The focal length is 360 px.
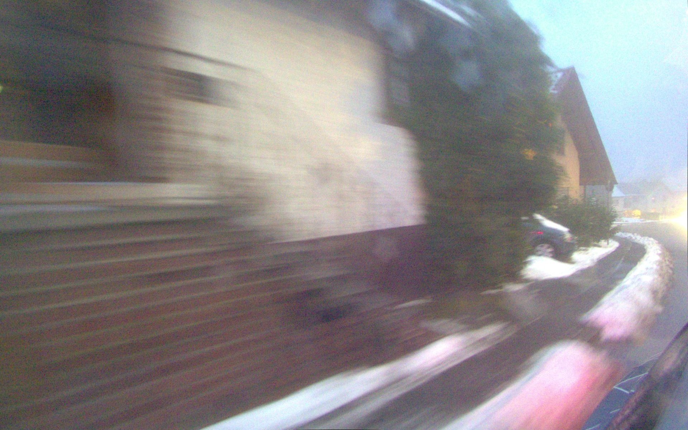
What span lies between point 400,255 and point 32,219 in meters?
4.20

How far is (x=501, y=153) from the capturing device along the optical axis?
5471 mm

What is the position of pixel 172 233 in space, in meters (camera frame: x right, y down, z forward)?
(-0.95, 0.12, 2.04)

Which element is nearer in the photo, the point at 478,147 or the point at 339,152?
the point at 339,152

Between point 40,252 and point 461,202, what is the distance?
502 centimetres

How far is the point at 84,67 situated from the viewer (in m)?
1.81

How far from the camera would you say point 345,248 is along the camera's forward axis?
4.40 metres

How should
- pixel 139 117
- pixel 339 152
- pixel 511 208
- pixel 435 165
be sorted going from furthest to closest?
pixel 511 208
pixel 435 165
pixel 339 152
pixel 139 117

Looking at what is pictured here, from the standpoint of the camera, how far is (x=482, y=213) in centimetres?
558

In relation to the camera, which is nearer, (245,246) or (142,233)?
(142,233)

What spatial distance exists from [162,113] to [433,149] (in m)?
3.65

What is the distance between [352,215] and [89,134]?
9.80 feet

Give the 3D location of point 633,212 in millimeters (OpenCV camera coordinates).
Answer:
(51816, 318, 62640)

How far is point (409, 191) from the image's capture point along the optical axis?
5254 mm

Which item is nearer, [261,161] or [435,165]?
[261,161]

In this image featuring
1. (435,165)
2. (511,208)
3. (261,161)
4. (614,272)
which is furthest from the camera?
(614,272)

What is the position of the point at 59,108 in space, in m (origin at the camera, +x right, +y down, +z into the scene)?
(-2.53, -0.89, 3.21)

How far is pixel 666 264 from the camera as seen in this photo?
30.6 feet

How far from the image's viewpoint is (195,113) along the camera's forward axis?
3301 mm

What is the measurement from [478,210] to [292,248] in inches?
124

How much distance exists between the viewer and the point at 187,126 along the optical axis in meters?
3.27

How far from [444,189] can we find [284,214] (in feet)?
8.52

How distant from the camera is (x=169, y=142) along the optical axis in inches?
126
